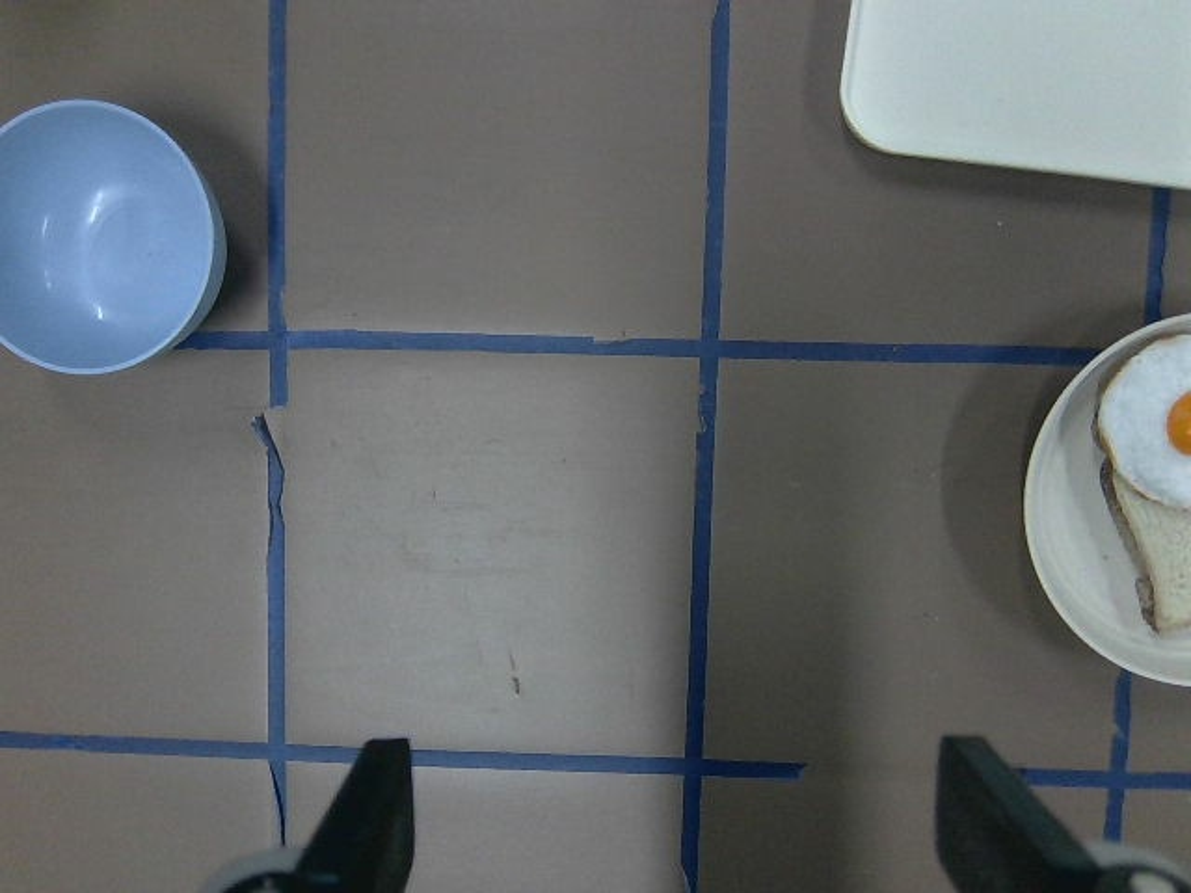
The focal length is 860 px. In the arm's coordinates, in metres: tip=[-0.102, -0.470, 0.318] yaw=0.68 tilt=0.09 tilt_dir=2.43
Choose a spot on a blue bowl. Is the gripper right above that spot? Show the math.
Blue bowl: at (114, 246)
Spot straight below the gripper: (637, 536)
Offset right in the image ≈ -0.281 m
Offset up in the image ≈ 0.166 m
Image right, in the arm's axes = (cos(yaw), sin(yaw)) = (cos(0.68), sin(0.68)) = (0.778, 0.629)
Image up, in the arm's axes = (-sin(yaw), cos(yaw)) = (-0.629, 0.778)
Move = offset right × image right + offset up × image up = -0.281 × (0.778, 0.629) + 0.166 × (-0.629, 0.778) = (-0.323, -0.048) m
New position = tip + move = (-0.102, -0.470) + (-0.323, -0.048) = (-0.425, -0.518) m
Distance to move = √((-0.323)² + (-0.048)²) = 0.327 m
Lined up (within 0.02 m)? 0.327 ≥ 0.02, so no
